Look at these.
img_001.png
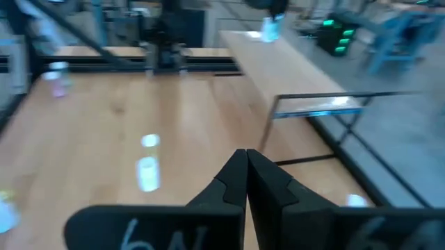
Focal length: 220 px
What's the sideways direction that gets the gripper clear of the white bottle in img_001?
Right

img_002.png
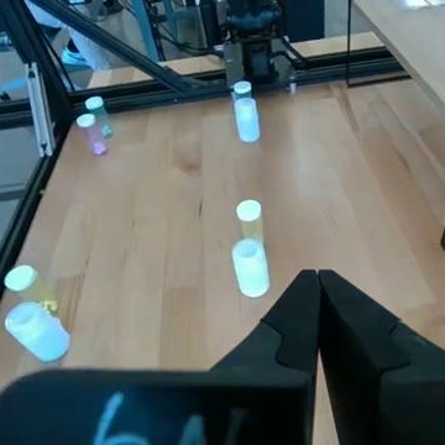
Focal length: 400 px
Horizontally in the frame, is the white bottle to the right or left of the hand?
Left

